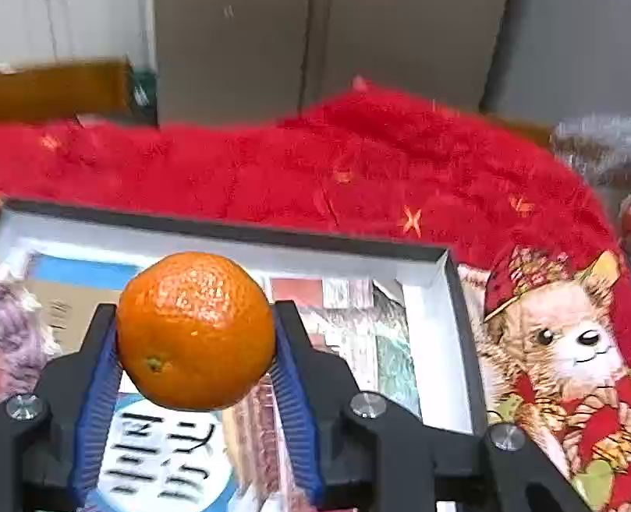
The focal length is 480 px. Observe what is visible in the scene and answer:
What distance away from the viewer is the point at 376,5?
1.043m

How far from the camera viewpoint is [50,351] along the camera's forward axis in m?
0.132

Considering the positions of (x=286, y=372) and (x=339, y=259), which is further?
(x=339, y=259)

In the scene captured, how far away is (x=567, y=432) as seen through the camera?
269mm

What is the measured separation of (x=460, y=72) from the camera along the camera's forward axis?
1175 mm

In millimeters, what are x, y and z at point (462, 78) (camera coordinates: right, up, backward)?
(415, 452, -1186)

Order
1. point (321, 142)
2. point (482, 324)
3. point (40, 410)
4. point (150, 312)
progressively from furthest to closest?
point (321, 142) > point (482, 324) > point (150, 312) > point (40, 410)

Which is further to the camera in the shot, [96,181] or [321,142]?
[321,142]

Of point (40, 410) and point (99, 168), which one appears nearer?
point (40, 410)

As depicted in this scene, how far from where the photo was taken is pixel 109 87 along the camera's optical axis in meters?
0.495

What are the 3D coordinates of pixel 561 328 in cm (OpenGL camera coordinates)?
(17.7, -5.5, -30.7)

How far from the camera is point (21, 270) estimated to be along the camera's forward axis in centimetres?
28.1

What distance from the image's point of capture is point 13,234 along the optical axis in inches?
11.44

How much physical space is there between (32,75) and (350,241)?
45.7cm

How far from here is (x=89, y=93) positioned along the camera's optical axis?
49.7 centimetres

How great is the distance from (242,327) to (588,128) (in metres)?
0.615

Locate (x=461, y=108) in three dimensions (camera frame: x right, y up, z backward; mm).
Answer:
(421, 387, -1252)

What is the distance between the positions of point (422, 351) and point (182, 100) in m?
1.117

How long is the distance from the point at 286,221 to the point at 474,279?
0.494ft

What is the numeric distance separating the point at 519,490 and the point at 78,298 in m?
0.280

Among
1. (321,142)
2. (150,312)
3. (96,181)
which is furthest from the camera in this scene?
(321,142)

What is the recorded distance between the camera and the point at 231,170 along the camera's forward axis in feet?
1.311

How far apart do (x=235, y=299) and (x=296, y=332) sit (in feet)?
0.053
